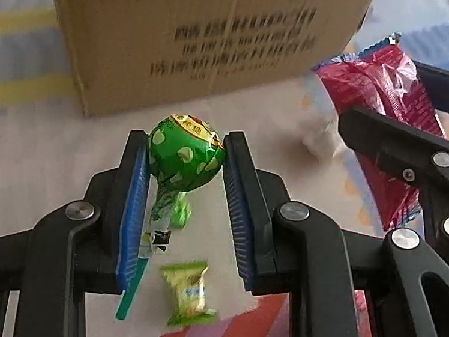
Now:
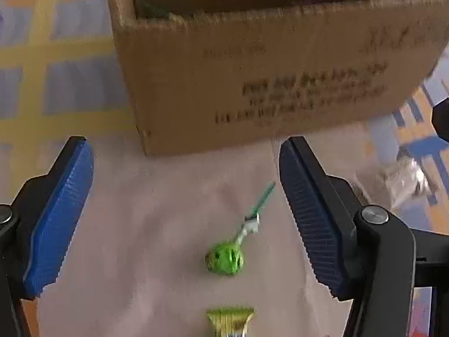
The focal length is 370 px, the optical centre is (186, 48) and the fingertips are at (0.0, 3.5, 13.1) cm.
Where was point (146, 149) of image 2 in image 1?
[84, 108]
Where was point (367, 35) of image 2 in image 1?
out of view
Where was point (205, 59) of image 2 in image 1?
[138, 0]
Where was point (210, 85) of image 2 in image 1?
[143, 29]
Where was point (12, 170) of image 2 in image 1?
out of view
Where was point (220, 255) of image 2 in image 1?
[166, 207]
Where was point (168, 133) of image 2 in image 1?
[105, 85]
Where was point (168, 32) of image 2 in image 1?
out of view
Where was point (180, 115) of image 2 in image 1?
[116, 64]
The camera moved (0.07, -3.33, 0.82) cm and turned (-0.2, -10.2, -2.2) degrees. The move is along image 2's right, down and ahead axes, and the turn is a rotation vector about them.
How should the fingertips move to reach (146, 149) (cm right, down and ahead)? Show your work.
Same point in image 1: (84, 108)
Lens distortion: small
With the camera's turn undone = (84, 108) rotated by (0.2, 10.2, 2.2) degrees = (150, 102)
Parallax in y = 102 - 149 = -47 px
Pixels from centre = 102 - 48 = 54 px
Depth = (focal length * move down - pixels from centre * move ahead) / parallax = (370 * (-3.33) - 54 * 0.82) / (-47) = (-1232.1 - 44.28) / (-47) = -1276.38 / (-47) = 27.2 cm
Right of the camera ~ -3.0 cm
Down from the camera ~ 7.7 cm
From the fingertips = (right, down, depth) - fingertips = (-3.0, 7.7, 27.2) - (0.0, 3.5, 13.1) = (-3.0, 4.2, 14.1) cm
Would closing now pinch that exact spot? no
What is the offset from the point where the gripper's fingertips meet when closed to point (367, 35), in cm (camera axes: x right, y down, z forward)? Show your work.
Same point in image 1: out of view, so can't triangulate
Depth by eye ~ 19.2 cm
Right of the camera ~ 10.3 cm
Down from the camera ~ -0.7 cm
From the fingertips = (right, down, depth) - fingertips = (10.3, -0.7, 19.2) - (0.0, 3.5, 13.1) = (10.3, -4.2, 6.1) cm
Would closing now pinch that exact spot? no
